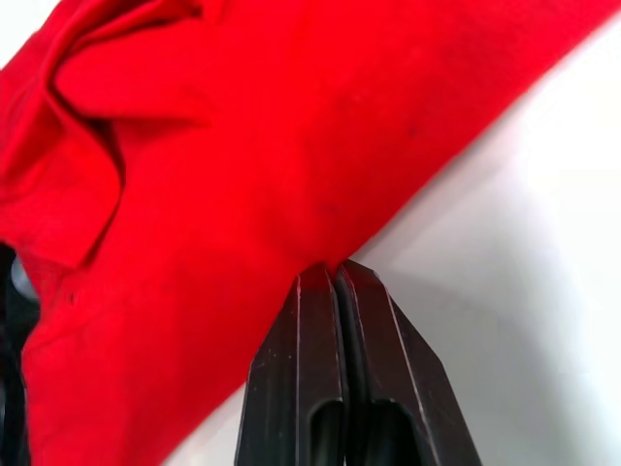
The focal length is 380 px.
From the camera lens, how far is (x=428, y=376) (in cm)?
6.0

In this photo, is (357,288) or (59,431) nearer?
(357,288)

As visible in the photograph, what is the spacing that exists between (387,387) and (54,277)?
132 millimetres

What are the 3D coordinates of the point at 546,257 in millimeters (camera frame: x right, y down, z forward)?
(54, 6, 85)

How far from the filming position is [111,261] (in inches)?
5.09

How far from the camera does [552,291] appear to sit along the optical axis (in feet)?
0.274

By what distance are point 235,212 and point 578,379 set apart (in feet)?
0.302

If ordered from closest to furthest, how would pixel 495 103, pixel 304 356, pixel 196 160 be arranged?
pixel 304 356 < pixel 495 103 < pixel 196 160

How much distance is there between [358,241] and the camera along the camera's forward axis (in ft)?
0.311

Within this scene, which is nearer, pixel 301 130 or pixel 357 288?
pixel 357 288

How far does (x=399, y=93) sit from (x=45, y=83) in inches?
4.68

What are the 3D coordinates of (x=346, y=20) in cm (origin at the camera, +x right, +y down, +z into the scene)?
(1.0, -5.5, 9.7)

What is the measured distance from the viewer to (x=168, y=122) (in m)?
0.123

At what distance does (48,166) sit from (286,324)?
0.412 feet

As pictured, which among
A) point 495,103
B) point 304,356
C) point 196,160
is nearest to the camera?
point 304,356

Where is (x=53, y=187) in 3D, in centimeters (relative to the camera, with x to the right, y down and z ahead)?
(-9.6, -1.6, 14.0)

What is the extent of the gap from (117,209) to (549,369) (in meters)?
0.136

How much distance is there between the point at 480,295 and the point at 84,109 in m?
0.136

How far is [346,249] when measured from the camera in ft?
0.312

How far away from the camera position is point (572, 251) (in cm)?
8.4

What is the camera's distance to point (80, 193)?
137mm

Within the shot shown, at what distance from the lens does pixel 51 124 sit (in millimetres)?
135

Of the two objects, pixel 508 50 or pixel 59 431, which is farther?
pixel 59 431
